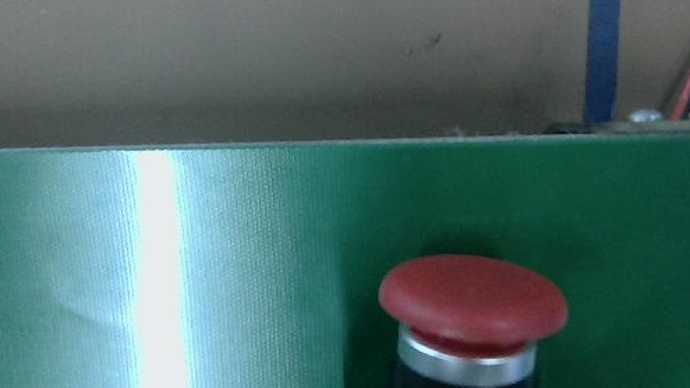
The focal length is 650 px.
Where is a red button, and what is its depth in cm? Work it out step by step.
Position in the image: (469, 304)
Opposite edges: (380, 299), (566, 313)
Apparent size = sqrt((566 - 380)^2 + (313 - 299)^2) = 187 px
Real size: about 4.1 cm
Distance = focal length * real size / apparent size = 650 * 4.1 / 187 = 14.3 cm
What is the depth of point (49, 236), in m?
0.161
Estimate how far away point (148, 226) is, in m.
0.159
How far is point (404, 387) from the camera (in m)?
0.144
